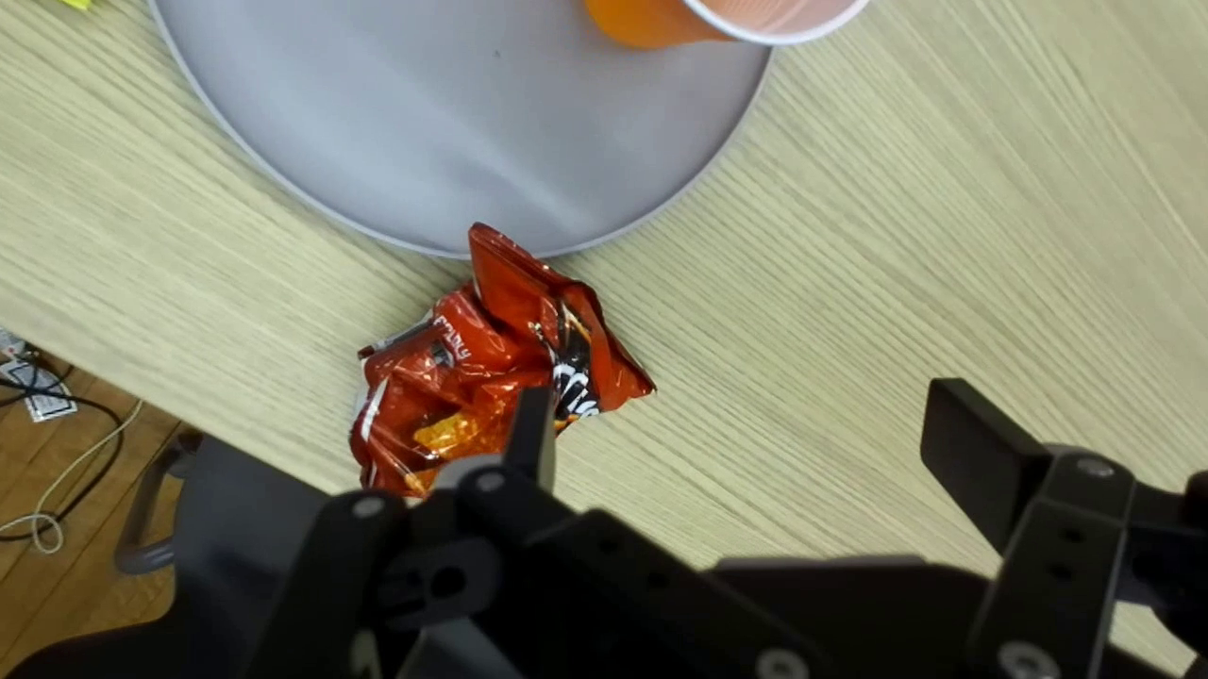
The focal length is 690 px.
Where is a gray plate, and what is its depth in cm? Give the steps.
Pixel: (377, 113)
Edge pixels: (225, 130), (734, 130)
Span in pixels = 734 − 225 = 509 px
True span ≈ 22.1 cm
Depth = focal length × true span ÷ span in pixels = 690 × 22.1 ÷ 509 = 30.0 cm
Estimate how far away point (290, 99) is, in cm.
28.2
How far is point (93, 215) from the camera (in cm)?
28.1
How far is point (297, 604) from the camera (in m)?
0.089
